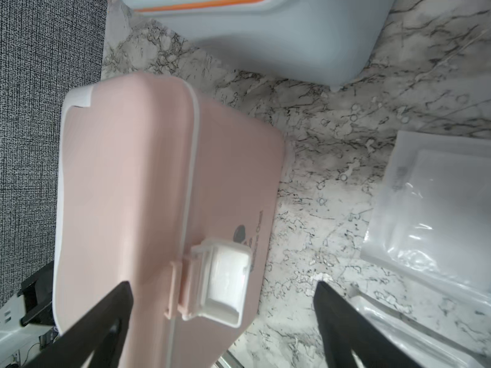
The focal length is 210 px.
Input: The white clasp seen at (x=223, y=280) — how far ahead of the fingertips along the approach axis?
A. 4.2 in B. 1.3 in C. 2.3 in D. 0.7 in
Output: D.
